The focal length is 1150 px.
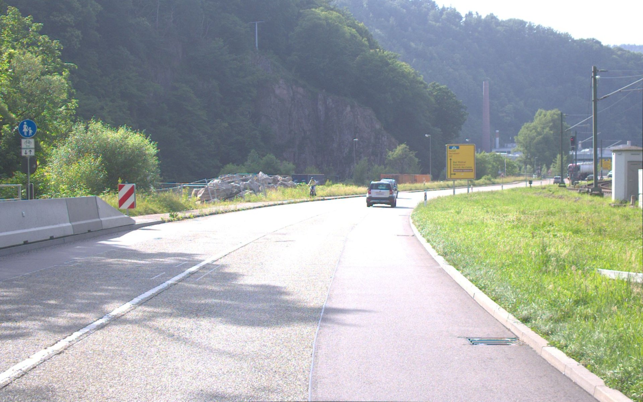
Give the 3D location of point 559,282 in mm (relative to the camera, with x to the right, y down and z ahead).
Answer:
(2995, 1062, 14312)

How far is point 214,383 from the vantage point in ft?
28.7

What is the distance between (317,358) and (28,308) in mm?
4907

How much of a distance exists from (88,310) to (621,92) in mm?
57545

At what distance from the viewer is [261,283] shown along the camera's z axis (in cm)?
1716

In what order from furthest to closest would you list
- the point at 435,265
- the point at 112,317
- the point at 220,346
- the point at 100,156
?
the point at 100,156
the point at 435,265
the point at 112,317
the point at 220,346

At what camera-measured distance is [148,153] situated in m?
52.3

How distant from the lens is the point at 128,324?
12201mm

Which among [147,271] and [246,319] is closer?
[246,319]

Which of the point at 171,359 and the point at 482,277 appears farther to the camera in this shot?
the point at 482,277

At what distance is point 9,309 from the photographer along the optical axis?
43.8 feet

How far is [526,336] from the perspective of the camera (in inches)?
445

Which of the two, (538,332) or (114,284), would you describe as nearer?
(538,332)

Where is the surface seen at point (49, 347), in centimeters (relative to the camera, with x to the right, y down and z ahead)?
(-244, 135, 1038)

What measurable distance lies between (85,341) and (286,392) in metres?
3.22

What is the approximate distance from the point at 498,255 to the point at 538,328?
8.81m

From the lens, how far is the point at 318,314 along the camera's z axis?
13359 mm

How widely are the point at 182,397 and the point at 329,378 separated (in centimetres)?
136

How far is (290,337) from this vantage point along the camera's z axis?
11344 millimetres

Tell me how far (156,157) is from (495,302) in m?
40.9

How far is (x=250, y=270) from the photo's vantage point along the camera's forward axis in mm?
19456

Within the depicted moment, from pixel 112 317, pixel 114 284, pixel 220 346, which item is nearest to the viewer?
pixel 220 346

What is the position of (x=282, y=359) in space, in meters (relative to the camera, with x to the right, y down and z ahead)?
(-0.32, 1.39, 9.84)
